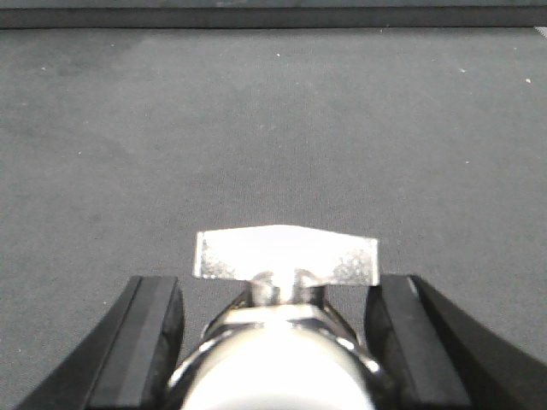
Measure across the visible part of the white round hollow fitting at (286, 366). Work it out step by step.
Actual size ≈ 3.1 cm
Endpoints: (201, 366), (356, 366)
Size in pixels = 356 - 201 = 155 px
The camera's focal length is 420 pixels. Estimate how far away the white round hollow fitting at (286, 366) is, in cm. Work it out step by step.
Depth = focal length · actual size / size in pixels = 420 · 3.1 / 155 = 8.4 cm
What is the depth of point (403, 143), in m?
0.555
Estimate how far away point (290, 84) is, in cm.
67.7
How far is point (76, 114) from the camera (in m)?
0.632
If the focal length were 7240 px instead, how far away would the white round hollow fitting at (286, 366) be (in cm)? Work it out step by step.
Depth = focal length · actual size / size in pixels = 7240 · 3.1 / 155 = 144.8 cm
